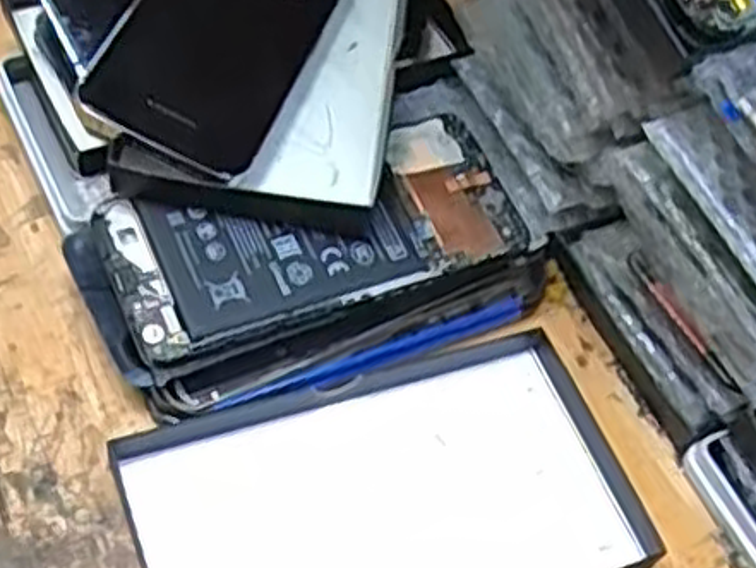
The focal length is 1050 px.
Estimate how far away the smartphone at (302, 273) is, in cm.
41.6
